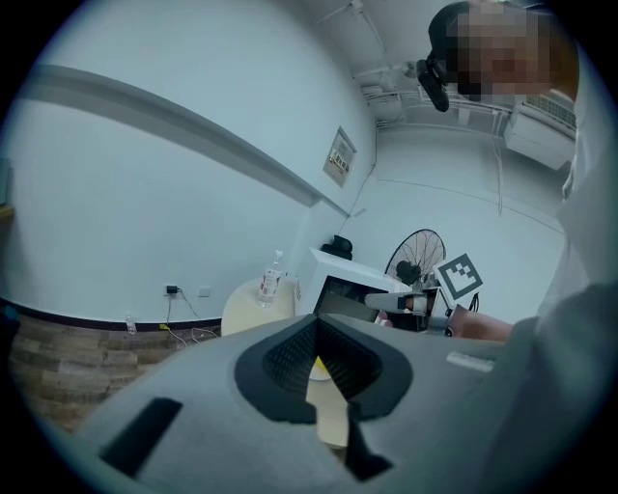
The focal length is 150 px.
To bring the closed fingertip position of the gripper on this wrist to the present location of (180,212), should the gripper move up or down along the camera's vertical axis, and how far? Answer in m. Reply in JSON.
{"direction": "up", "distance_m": 0.254}

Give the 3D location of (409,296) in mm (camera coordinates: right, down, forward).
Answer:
(152, 80, 193)

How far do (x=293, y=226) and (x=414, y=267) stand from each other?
1.188 meters

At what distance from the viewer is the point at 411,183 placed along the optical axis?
62.68 inches

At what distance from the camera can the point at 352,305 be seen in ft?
1.671

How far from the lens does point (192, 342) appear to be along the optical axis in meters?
0.809

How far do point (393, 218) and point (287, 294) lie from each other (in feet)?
5.329

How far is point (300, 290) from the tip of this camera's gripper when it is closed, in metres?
0.490

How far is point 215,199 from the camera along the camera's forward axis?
0.867m

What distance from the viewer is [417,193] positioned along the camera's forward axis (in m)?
1.539

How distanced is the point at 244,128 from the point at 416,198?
6.292 ft

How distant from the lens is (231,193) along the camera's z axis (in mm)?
934

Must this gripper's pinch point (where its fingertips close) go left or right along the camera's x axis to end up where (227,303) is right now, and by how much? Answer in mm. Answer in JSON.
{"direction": "left", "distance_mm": 307}

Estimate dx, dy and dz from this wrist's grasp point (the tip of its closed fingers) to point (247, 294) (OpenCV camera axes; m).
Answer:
(-0.276, 0.159, 0.460)

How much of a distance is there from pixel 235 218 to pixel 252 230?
0.591 ft

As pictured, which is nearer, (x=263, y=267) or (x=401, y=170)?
(x=263, y=267)

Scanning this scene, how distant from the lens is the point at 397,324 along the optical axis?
21.8 centimetres

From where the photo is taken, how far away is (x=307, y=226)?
5.099ft

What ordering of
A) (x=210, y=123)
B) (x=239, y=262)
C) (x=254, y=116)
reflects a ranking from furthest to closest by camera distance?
(x=239, y=262), (x=254, y=116), (x=210, y=123)

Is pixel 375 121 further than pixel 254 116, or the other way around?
pixel 375 121

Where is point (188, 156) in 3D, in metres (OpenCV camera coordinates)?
(-0.745, -0.538, 0.651)

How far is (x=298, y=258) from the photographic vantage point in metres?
1.588

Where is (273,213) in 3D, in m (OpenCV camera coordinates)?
(-0.332, -0.277, 1.259)

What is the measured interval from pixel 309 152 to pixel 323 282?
3.678 ft

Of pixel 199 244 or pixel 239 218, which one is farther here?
pixel 239 218

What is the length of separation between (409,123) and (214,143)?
246.4cm

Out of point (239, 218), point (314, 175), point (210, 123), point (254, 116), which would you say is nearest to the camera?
point (210, 123)
